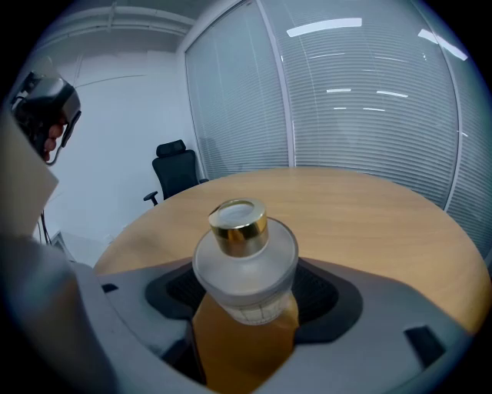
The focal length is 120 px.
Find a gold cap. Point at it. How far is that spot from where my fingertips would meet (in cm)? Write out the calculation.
Where the fingertips would meet: pixel (240, 253), depth ≈ 10.7 cm
Gold cap: pixel (238, 222), depth ≈ 5.7 cm
Ahead = object depth - fingertip depth = 5.7 - 10.7 = -5.0 cm
Right of the fingertips ≈ 0.2 cm
Down from the fingertips ≈ -4.2 cm
Total distance = √(ahead² + right² + down²) = √((-5.0)² + 0.2² + (-4.2)²) = 6.5 cm
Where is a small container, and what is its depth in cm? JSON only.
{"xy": [244, 260], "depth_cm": 6.5}
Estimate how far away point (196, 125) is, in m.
1.133
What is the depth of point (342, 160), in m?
0.536
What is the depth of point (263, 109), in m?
0.677
